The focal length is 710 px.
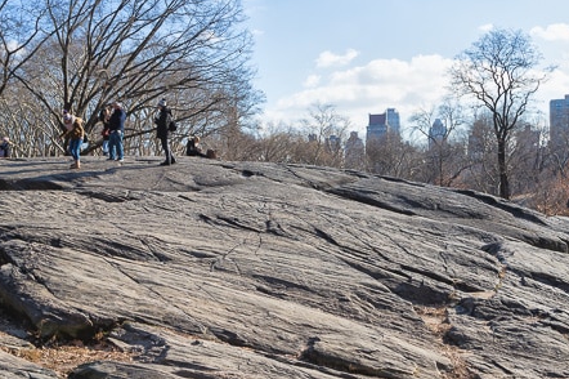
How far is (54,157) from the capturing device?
1772cm

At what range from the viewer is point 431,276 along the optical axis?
11689 mm

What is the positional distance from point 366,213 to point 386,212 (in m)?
0.94

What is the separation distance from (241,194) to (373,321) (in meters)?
5.15

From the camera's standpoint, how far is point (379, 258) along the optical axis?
39.0 ft

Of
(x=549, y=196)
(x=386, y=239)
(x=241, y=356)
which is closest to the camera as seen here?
(x=241, y=356)

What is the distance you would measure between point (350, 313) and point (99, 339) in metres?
3.55

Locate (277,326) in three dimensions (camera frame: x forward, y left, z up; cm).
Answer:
(886, 9, -173)

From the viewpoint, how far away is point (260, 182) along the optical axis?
50.9 ft

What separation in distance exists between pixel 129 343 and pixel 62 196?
18.5ft

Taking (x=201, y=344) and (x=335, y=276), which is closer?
(x=201, y=344)

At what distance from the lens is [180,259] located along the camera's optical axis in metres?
10.4

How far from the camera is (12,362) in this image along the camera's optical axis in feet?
22.6

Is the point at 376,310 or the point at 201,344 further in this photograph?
the point at 376,310

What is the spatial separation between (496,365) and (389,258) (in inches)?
126

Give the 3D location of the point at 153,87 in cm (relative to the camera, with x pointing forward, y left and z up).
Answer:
(3192, 577, 453)

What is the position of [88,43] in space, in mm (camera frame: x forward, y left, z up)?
(27335, 7375, 5494)

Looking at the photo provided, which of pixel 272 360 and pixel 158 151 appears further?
pixel 158 151

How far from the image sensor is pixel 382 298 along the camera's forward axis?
1052cm

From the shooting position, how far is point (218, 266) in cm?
1043

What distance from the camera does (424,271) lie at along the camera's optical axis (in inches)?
463

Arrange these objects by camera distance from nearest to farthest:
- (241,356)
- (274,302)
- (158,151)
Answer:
(241,356), (274,302), (158,151)

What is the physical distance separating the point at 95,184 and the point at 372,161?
4437 cm
